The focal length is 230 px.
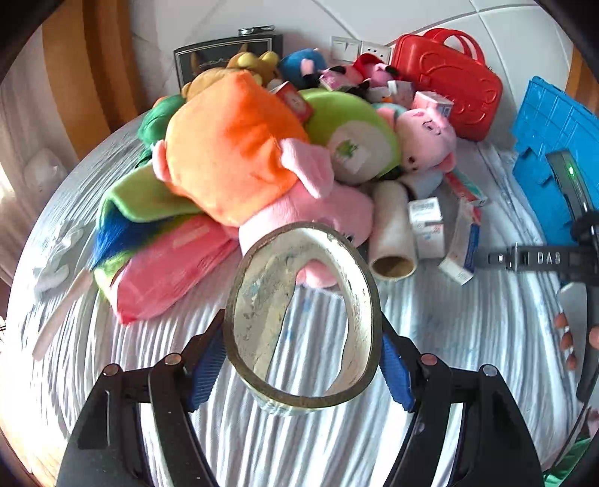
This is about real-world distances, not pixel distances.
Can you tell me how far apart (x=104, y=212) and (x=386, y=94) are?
1.471 feet

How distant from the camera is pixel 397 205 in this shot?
21.2 cm

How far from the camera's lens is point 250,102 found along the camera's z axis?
12.4 cm

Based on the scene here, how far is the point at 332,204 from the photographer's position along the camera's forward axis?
0.17m

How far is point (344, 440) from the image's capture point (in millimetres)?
133

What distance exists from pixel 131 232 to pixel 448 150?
0.36 metres

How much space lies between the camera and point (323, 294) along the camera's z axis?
0.666 feet

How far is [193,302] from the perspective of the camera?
19.4 centimetres

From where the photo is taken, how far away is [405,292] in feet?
0.68

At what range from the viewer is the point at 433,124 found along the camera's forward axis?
214 millimetres

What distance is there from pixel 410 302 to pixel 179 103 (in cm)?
37.7

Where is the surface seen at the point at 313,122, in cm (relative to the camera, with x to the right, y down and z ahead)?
(1.4, -12.1, 18.9)

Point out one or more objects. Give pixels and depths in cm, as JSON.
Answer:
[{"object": "orange-and-pink pig", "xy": [239, 157], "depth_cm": 13.4}, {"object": "striped white-and-grey cloth-covered table", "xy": [450, 329], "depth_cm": 18.5}]

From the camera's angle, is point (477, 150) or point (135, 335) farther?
point (477, 150)

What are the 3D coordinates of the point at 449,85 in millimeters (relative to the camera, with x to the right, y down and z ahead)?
(348, -386, 335)

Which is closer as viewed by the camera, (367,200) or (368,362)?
(368,362)

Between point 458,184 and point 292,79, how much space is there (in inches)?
12.54

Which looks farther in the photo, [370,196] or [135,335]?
[370,196]
